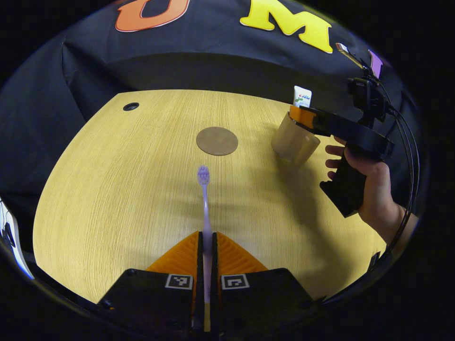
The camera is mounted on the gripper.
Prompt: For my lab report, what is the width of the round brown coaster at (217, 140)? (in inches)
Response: 3.5 in

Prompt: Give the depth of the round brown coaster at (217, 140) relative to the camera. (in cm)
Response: 30.6 cm

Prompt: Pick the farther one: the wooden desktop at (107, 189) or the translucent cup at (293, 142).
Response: the translucent cup

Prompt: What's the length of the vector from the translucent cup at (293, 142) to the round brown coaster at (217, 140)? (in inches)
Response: 6.2 in

